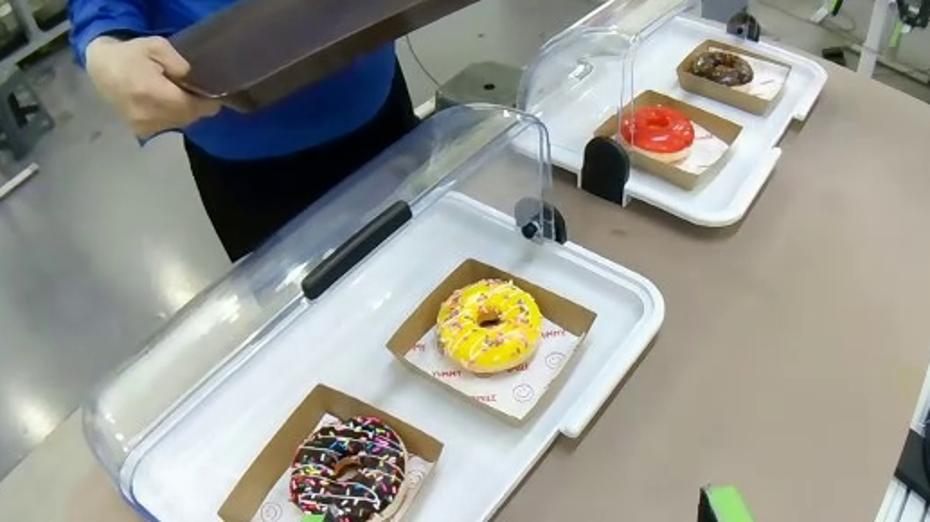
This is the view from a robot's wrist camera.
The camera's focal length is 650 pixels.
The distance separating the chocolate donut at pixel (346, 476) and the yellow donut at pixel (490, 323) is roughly 19.2 cm.
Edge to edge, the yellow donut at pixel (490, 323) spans 9.3 cm.
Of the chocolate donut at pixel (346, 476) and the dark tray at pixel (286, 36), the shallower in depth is the chocolate donut.
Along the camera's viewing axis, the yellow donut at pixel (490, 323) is 58.4 cm out.
